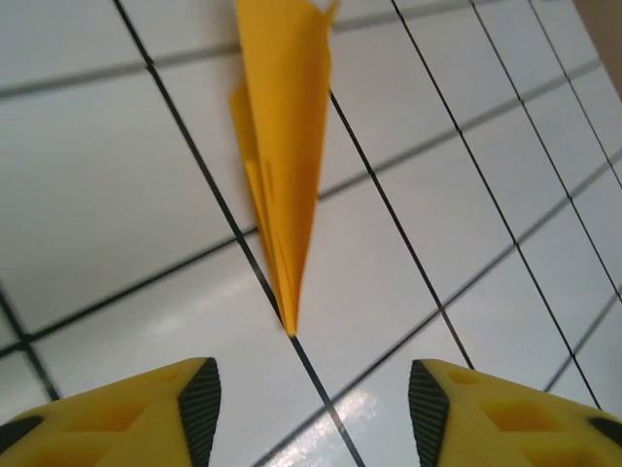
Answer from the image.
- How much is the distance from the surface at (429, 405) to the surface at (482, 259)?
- Roughly 0.226 meters
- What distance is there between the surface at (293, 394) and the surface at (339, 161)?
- Roughly 0.138 meters
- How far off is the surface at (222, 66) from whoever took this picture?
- Roughly 0.217 meters
